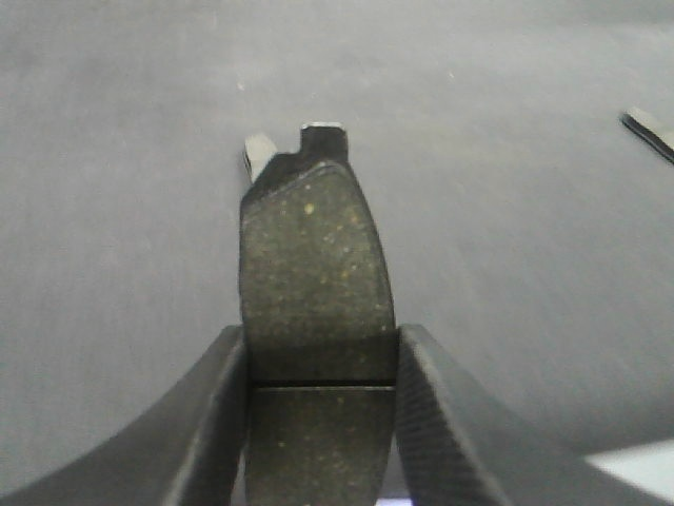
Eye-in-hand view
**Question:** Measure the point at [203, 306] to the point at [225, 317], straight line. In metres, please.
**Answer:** It comes to 0.021 m.

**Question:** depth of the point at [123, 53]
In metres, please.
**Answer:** Roughly 0.658 m.

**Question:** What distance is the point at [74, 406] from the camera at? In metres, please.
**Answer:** Depth: 0.350 m.

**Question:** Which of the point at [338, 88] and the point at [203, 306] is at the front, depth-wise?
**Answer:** The point at [203, 306] is closest.

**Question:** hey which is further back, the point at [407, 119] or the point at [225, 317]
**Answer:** The point at [407, 119] is further away.

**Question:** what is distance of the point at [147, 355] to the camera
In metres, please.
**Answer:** 0.376 m or so.

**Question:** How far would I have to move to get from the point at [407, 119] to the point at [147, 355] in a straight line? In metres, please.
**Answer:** It's about 0.385 m.

